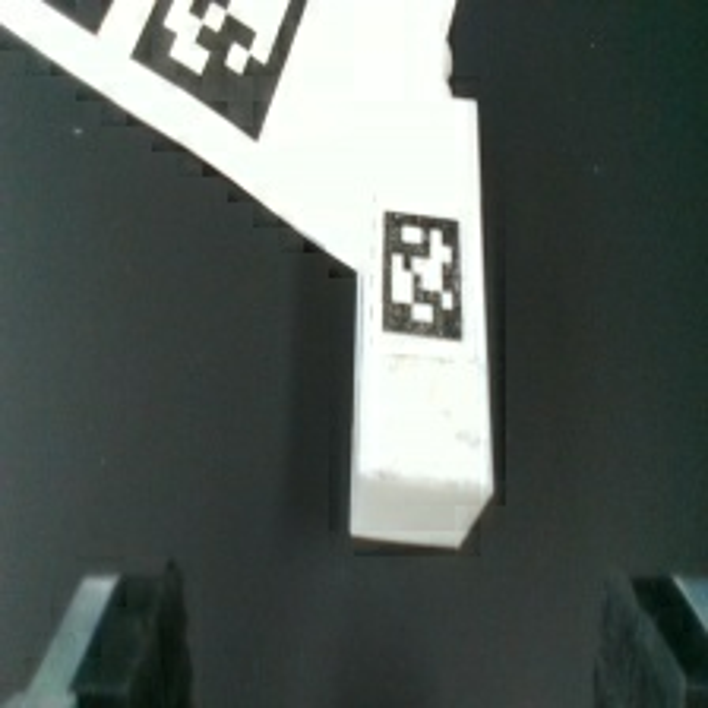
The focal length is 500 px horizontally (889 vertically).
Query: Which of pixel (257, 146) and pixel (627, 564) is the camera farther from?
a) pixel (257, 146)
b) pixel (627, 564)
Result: a)
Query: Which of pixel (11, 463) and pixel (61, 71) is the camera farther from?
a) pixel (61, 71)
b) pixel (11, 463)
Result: a)
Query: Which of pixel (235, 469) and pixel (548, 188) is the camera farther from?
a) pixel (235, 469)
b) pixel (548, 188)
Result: b)
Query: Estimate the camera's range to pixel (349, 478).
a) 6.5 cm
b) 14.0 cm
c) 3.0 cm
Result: b)
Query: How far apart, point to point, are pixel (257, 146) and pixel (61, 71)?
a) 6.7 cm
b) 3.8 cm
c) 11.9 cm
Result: a)
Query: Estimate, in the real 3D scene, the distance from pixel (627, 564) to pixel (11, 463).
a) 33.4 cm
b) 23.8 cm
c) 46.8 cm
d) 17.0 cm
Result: d)
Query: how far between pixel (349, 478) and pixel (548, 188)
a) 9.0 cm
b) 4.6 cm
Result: a)
